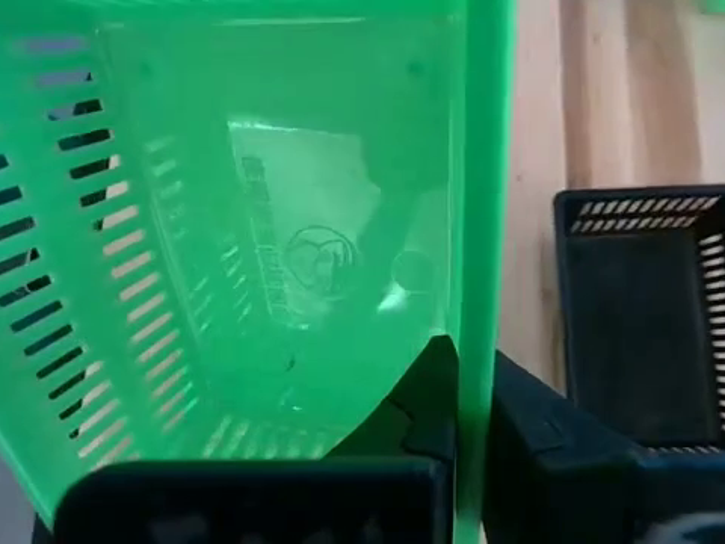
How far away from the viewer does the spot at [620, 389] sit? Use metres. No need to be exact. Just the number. 0.28
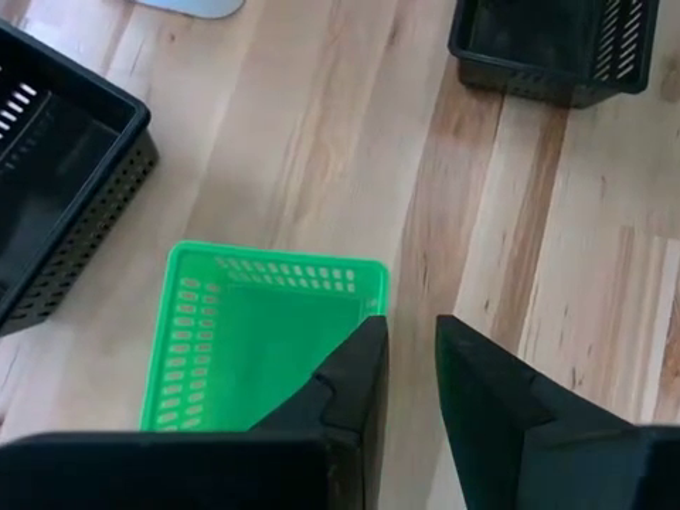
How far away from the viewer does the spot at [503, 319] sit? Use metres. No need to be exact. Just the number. 0.28
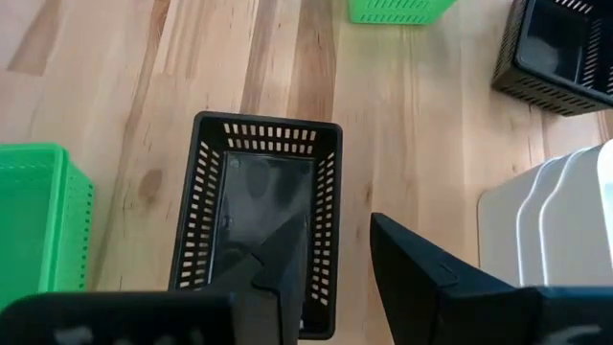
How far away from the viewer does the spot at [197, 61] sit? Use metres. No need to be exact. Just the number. 0.30
